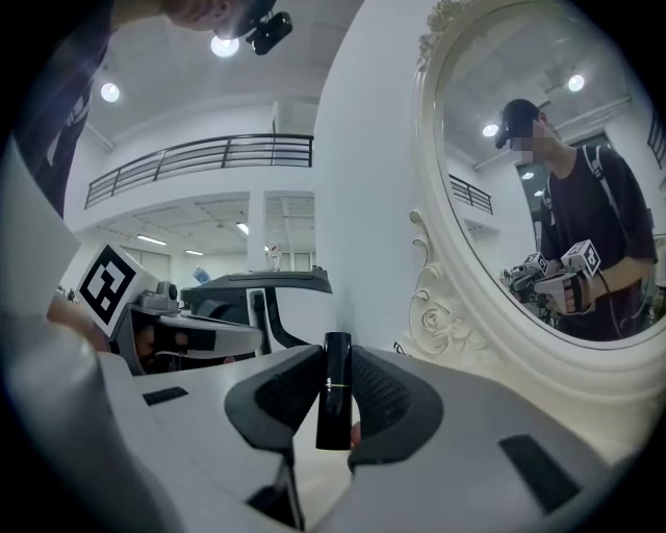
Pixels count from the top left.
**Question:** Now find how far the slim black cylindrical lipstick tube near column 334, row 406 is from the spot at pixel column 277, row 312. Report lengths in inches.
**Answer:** 21.2 inches.

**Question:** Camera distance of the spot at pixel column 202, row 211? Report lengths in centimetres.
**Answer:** 255.5 centimetres.

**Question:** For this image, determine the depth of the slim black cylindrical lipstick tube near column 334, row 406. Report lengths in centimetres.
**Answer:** 8.9 centimetres.

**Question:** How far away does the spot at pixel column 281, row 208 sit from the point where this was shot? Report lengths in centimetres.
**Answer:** 281.9 centimetres.

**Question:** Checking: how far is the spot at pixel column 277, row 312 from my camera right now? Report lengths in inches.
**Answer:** 22.5 inches.

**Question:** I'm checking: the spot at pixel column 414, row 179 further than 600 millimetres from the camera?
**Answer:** No.

